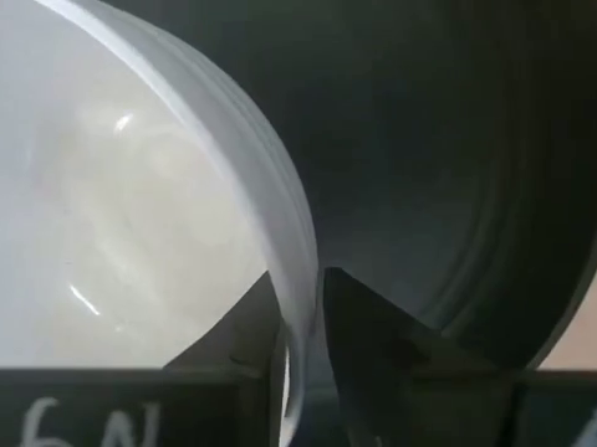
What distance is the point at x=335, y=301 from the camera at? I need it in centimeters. 9.0 cm
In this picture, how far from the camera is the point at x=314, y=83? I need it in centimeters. 13.1 cm
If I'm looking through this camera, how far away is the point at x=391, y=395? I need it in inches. 2.5 in
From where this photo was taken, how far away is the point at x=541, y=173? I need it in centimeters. 11.9 cm
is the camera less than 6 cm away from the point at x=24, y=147 no
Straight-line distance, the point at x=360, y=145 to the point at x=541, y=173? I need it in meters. 0.053 m
